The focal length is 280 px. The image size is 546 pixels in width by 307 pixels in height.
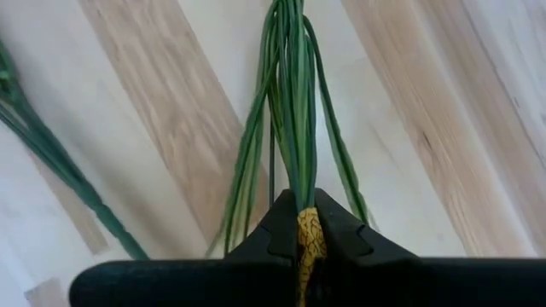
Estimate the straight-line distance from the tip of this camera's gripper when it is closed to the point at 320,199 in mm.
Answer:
17

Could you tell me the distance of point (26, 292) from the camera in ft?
0.444

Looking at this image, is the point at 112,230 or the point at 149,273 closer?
the point at 149,273

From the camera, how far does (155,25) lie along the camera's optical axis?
148mm

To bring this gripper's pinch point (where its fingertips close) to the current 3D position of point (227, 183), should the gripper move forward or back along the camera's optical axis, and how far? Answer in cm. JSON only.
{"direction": "forward", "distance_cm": 4.2}

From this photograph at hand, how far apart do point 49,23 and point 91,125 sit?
0.058m

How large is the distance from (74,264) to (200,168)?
3.13 inches

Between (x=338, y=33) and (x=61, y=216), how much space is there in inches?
7.15

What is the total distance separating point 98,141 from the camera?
0.468ft

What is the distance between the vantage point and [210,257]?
148mm

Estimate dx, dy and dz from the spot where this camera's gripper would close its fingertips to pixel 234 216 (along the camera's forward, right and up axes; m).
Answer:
(0.040, -0.034, -0.015)

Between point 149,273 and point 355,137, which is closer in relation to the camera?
point 149,273

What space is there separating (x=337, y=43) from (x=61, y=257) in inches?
7.47

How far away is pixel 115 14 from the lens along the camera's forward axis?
0.146 m

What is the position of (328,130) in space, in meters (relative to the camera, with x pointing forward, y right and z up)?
(0.159, 0.030, 0.014)

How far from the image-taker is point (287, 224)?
7.3cm

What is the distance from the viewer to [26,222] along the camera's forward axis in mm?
137

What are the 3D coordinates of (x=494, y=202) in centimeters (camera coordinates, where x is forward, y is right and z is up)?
(17.5, 14.0, -3.1)

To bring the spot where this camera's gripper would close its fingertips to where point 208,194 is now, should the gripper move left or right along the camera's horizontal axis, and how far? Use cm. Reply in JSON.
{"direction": "left", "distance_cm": 4.8}

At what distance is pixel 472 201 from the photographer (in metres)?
0.172

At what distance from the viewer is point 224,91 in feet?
0.500

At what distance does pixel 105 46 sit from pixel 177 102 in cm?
4.8

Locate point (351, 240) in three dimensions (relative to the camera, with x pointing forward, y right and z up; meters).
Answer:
(0.067, 0.018, -0.021)

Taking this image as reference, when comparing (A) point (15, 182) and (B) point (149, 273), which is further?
(A) point (15, 182)

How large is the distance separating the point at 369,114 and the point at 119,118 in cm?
14.1
